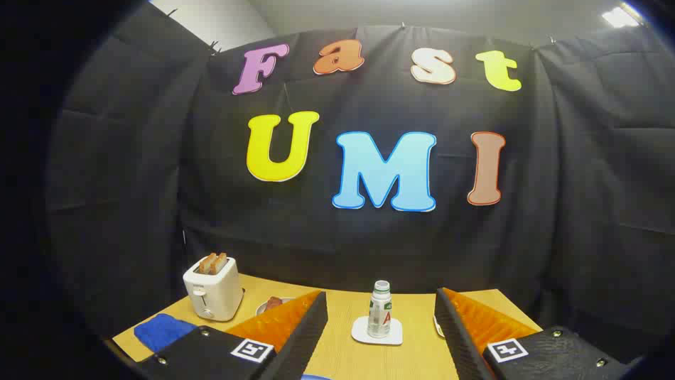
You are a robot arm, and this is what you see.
more distant: point (241, 209) or the square white coaster at (395, 336):
point (241, 209)
more distant: point (388, 332) or point (342, 177):
point (342, 177)
more distant: point (425, 143) or point (254, 173):
point (254, 173)
more distant: point (195, 234) or point (410, 91):
point (195, 234)
point (241, 209) → the square white coaster at (395, 336) length:
77.0 cm
